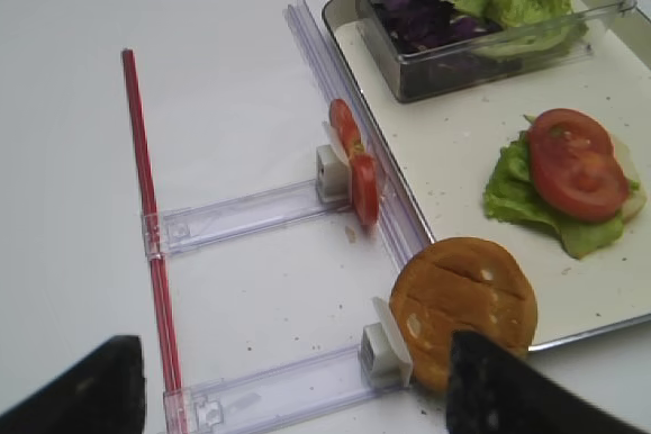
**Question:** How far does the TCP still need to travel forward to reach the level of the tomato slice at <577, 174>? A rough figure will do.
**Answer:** 25cm.

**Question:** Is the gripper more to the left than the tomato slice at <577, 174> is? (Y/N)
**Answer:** Y.

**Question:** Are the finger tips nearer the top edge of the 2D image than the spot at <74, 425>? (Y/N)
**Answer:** Y.

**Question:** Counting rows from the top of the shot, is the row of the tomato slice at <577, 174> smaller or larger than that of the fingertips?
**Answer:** Smaller.

